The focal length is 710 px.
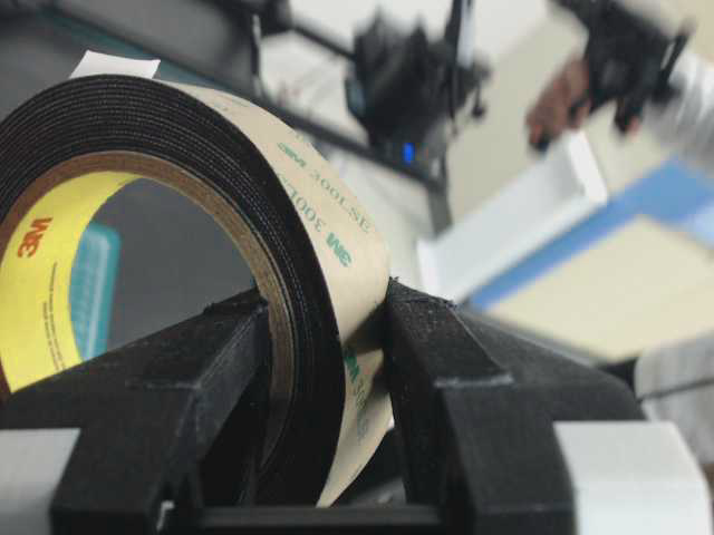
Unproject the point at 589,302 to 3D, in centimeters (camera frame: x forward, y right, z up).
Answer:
(196.0, 68.1, -11.0)

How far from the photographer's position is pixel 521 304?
1.943m

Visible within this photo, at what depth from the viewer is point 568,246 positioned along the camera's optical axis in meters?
1.738

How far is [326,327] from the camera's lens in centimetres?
12.7

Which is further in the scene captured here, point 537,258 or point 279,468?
point 537,258

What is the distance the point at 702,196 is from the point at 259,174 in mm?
1653

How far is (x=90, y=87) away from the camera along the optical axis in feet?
0.448

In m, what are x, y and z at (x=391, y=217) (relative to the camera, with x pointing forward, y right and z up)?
(2.095, 0.141, 0.133)

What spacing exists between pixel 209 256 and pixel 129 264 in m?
0.073

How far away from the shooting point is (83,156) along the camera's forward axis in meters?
0.141

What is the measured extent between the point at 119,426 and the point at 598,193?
5.500 feet

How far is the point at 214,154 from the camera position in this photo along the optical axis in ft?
0.423

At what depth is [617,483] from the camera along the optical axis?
0.236 feet

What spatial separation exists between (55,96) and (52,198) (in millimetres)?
22

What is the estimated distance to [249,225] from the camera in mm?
129

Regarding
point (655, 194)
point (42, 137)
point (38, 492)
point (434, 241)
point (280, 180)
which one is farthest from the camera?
point (434, 241)

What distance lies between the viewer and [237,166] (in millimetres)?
128

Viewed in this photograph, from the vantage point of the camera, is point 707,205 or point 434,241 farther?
point 434,241

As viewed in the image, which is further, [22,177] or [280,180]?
[22,177]

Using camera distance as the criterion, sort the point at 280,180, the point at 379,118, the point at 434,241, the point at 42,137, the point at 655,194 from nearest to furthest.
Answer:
the point at 280,180, the point at 42,137, the point at 379,118, the point at 655,194, the point at 434,241

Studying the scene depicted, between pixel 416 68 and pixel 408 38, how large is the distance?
3.5 cm

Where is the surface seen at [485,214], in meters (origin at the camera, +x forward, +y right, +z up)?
(1.863, 0.374, 0.127)

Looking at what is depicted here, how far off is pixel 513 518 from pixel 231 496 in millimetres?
58
